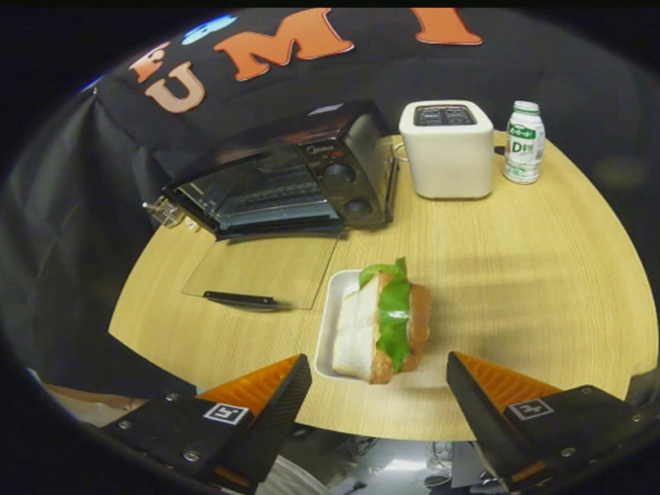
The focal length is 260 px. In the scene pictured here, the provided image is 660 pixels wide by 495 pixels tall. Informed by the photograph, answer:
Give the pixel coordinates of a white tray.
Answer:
(331, 323)

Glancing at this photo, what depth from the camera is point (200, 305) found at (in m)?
0.424

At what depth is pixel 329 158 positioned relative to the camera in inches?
10.94

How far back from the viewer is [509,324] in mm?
217

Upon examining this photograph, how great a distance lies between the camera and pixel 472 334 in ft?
0.746

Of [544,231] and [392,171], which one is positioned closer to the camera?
[544,231]

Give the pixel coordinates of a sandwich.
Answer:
(387, 323)

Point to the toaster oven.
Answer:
(285, 178)

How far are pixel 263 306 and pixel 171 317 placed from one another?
0.853 feet

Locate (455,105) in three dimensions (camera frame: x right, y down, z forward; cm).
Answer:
(19.2, -27.8, 33.7)

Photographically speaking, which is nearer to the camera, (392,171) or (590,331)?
(590,331)

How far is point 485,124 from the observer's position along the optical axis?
10.05 inches

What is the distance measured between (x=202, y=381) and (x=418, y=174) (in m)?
0.477

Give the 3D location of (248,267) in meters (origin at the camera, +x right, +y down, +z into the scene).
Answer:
(-0.140, 0.036, 0.432)

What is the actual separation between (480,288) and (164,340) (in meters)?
0.546

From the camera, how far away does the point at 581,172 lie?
301 millimetres

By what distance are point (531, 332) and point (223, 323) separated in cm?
41.7

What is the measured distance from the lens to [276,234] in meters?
0.437

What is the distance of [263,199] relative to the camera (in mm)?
493
